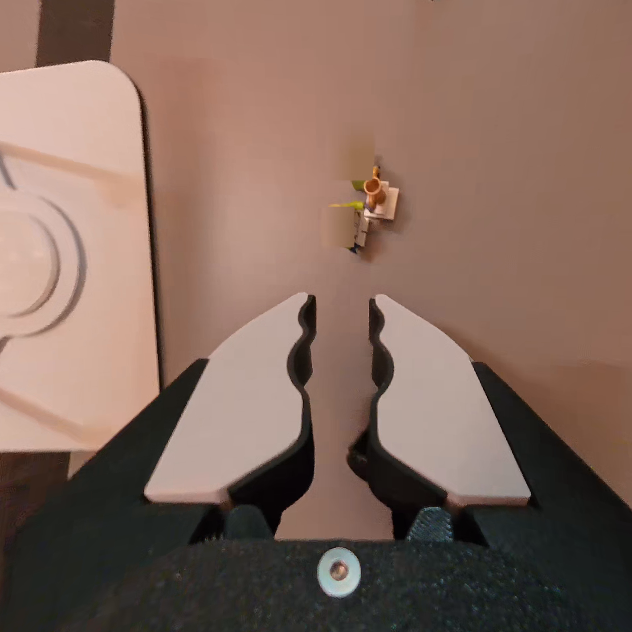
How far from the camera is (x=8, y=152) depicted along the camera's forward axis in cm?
23.4

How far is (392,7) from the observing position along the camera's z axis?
0.193 meters

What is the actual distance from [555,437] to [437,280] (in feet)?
0.423

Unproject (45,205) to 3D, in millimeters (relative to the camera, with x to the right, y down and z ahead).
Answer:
(-154, -63, 225)

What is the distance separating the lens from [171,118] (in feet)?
0.717

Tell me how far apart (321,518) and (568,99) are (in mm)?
261

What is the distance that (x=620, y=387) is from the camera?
17.1 cm

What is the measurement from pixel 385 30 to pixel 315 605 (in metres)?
0.244

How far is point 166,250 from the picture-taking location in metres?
0.220

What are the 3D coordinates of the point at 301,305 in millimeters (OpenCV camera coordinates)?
(-4, -3, 118)

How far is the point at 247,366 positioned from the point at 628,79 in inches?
9.10

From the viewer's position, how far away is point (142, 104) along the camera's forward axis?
0.222 m

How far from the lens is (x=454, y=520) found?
0.198 ft

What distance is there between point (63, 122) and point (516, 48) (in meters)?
0.256

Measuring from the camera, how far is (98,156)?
0.223 metres

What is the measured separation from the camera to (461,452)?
0.068 meters

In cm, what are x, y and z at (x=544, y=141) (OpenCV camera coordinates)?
(11.9, -8.9, 17.8)
